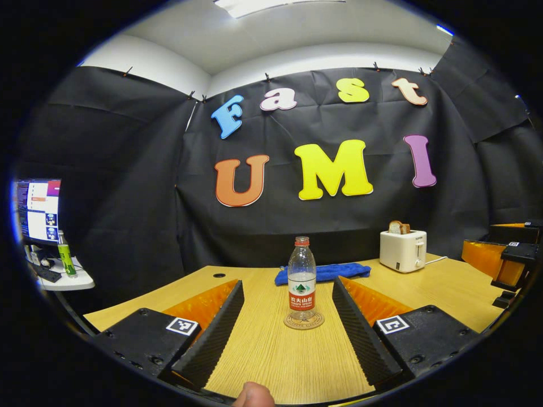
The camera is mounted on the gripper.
### Measure the straight-line distance from point (437, 273) to the round coaster at pixel (304, 323). Use inches.
18.9

### Measure the straight-line distance from point (174, 195) to point (160, 124). Use inches.
21.2

### Measure the straight-line distance from point (341, 111) to point (216, 217). Use inches.
34.7

### Measure the straight-line distance from point (301, 132) to point (213, 122). Use inches.
23.5

### What's the z-distance of the round coaster at pixel (304, 323) from the camera? Use inches.
11.2

### Depth reading at point (341, 111)? Use inches.
30.5

### Please determine whether point (213, 122) is closer to the camera than point (216, 217).
no

### Which is further off, point (437, 273) or point (301, 132)?
point (301, 132)

